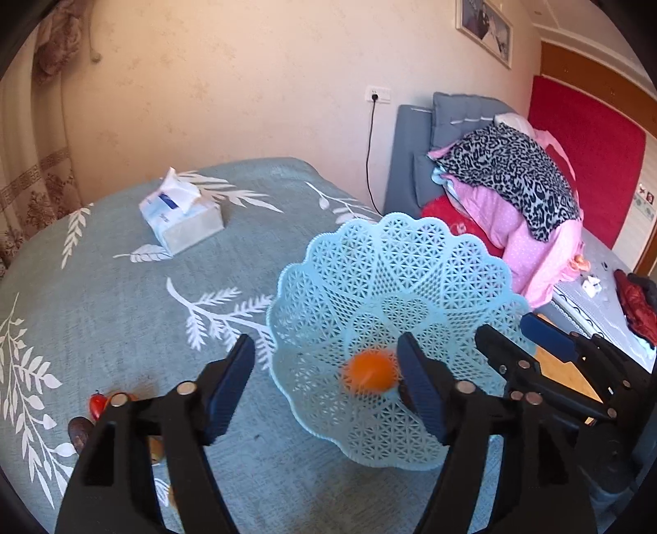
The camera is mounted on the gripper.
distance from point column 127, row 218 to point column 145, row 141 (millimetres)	698
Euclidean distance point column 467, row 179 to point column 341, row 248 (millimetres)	1230
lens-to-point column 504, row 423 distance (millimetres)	61
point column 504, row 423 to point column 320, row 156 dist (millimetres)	1322
